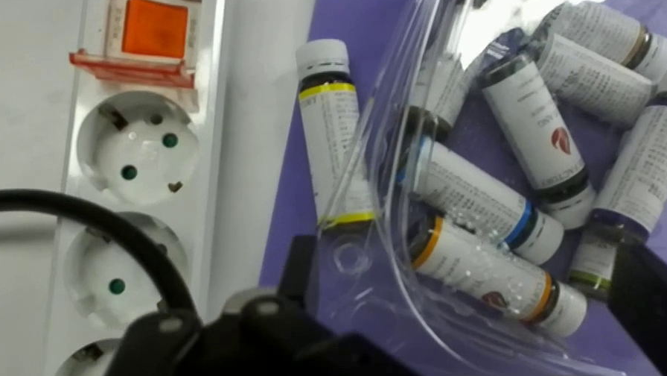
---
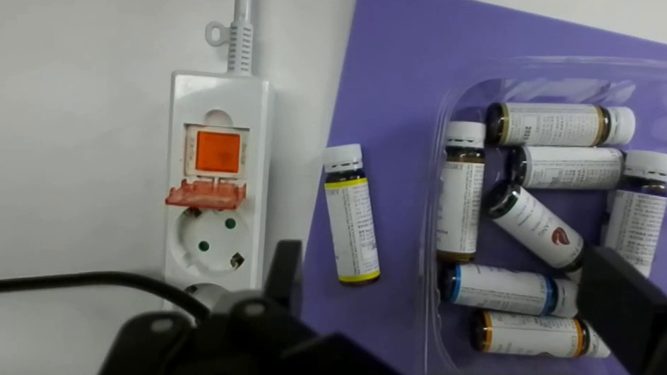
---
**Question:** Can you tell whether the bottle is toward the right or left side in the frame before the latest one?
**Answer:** right

